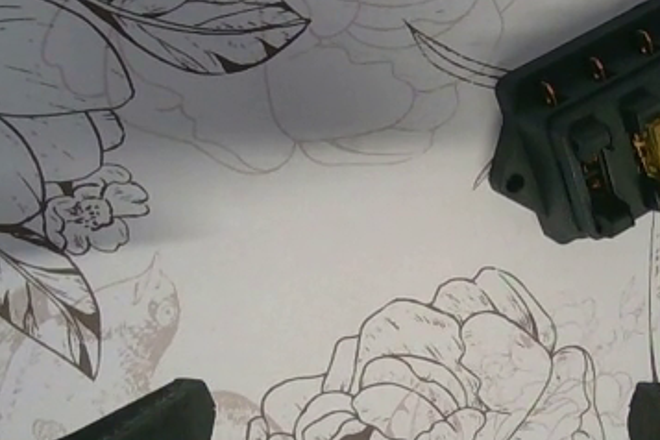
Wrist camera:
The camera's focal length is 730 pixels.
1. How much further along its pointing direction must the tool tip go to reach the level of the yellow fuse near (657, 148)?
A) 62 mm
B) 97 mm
A)
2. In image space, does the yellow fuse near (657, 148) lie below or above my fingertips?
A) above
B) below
A)
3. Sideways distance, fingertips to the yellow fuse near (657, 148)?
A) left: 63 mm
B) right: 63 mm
B)
